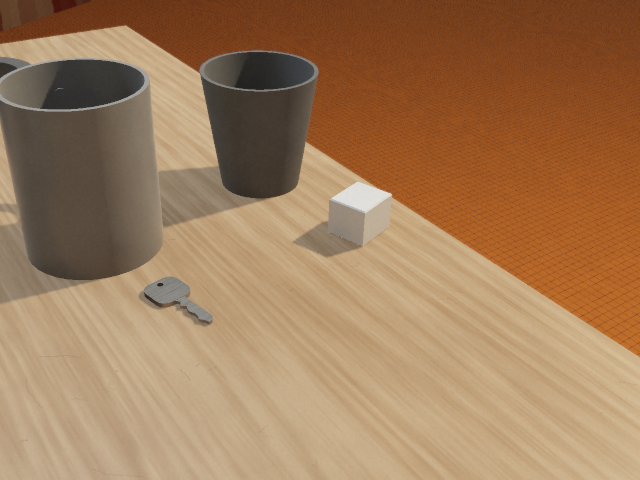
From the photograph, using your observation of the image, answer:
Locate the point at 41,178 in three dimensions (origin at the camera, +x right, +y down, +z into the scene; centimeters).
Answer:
(-16.3, -3.6, 44.4)

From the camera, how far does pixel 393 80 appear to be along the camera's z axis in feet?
11.482

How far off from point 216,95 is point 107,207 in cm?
12.4

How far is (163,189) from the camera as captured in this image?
58.5 cm

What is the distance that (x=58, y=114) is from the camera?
42.1 cm

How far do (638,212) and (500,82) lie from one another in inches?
47.92

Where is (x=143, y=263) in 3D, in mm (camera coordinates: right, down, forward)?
(-116, 15, 497)

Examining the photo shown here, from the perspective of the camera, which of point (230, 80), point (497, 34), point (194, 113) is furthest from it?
point (497, 34)

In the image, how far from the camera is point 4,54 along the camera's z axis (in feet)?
2.738

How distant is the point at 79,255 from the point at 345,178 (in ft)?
0.750

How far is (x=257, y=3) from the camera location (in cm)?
454.0

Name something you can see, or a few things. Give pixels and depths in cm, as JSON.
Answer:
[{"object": "key", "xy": [174, 295], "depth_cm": 46.4}, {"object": "mug", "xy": [83, 165], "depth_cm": 43.9}]

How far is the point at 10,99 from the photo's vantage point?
0.468m

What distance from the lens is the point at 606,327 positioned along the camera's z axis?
6.510ft

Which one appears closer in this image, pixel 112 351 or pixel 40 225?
pixel 112 351

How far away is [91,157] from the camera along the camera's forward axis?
0.438 m

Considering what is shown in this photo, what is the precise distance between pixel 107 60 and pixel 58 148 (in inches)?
3.55

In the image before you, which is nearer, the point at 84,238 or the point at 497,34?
the point at 84,238
